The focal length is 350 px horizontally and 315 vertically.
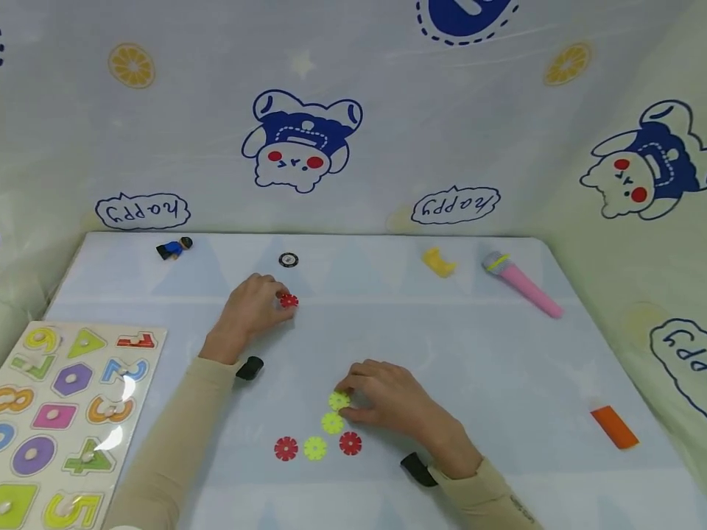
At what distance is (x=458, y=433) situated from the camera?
434 mm

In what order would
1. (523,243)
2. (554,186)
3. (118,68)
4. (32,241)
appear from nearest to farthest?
(118,68), (32,241), (554,186), (523,243)

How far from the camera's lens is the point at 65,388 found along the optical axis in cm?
45.8

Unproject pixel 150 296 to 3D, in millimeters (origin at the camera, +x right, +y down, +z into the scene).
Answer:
(-360, 62, 576)

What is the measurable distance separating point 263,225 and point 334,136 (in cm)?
25.4

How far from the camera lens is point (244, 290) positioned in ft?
1.708

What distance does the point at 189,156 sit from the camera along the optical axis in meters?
0.570

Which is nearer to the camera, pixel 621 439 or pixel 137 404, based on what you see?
pixel 137 404

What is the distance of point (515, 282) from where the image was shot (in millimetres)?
730

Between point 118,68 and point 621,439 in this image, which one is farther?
point 621,439

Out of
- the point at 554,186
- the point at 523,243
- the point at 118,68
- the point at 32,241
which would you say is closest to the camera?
the point at 118,68

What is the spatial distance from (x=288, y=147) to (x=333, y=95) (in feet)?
0.395

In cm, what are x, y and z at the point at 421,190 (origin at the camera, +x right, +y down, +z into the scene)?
(13.0, -16.3, 69.6)

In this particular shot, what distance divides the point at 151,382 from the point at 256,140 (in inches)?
18.01

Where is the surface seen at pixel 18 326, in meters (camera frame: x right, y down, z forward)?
(-0.560, 0.115, 0.520)

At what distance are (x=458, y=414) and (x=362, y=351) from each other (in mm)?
175

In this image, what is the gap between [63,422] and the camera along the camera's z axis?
433 mm

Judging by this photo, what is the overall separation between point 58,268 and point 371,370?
0.603 meters

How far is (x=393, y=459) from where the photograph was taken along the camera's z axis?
48.6 centimetres

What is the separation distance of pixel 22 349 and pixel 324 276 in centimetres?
50.3

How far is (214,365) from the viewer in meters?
0.437

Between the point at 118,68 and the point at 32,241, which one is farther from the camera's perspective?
the point at 32,241

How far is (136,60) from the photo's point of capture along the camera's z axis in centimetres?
44.2
